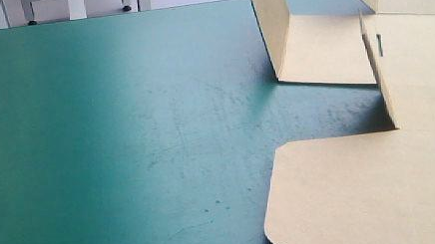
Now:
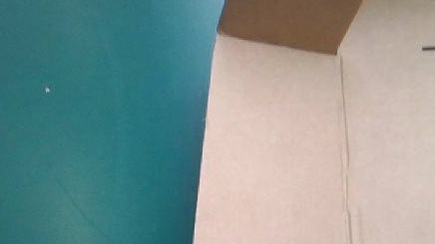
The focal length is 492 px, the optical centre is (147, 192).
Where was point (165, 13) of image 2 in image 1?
[72, 94]
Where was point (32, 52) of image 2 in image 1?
out of view
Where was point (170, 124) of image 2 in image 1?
[65, 165]
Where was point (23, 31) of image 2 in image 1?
out of view
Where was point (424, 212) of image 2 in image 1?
[266, 221]
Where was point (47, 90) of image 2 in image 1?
out of view
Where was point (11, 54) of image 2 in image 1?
out of view
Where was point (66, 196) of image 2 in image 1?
out of view
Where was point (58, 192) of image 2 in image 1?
out of view
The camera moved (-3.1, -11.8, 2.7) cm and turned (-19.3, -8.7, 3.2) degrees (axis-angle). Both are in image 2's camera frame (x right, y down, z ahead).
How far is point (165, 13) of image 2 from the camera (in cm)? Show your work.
Match in image 1: (72, 94)
Lens distortion: small
With the camera's turn undone = (72, 94) rotated by (19.3, 8.7, -3.2) degrees = (132, -93)
Shift in y = -93 - 13 = -106 px
Pixels from centre = -93 - 192 = -285 px
Depth = (focal length × move down - pixels from centre × move ahead) / shift = (492 × (-11.8) - (-285) × 2.7) / (-106) = (-5805.6 - (-769.5)) / (-106) = -5036.1 / (-106) = 47.5 cm
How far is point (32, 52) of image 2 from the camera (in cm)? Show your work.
Match in image 1: out of view, so can't triangulate
Depth ≈ 49.7 cm
